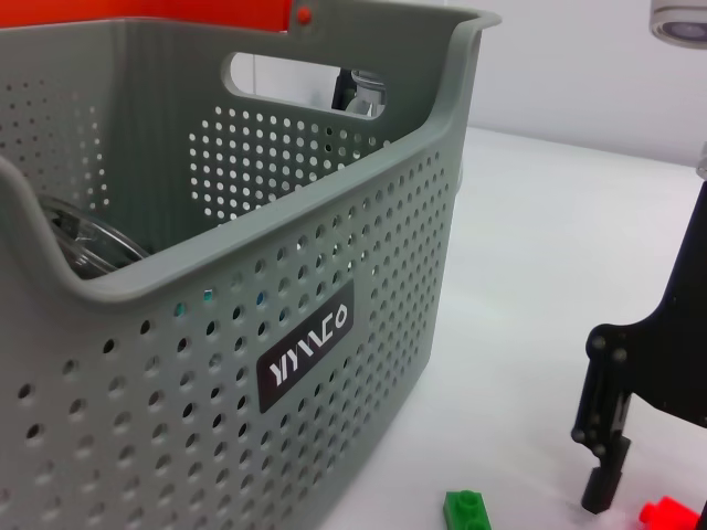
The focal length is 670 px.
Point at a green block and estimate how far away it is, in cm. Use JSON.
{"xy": [470, 511], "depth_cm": 28.8}
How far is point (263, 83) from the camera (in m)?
0.595
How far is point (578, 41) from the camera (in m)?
0.827
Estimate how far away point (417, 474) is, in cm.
31.8
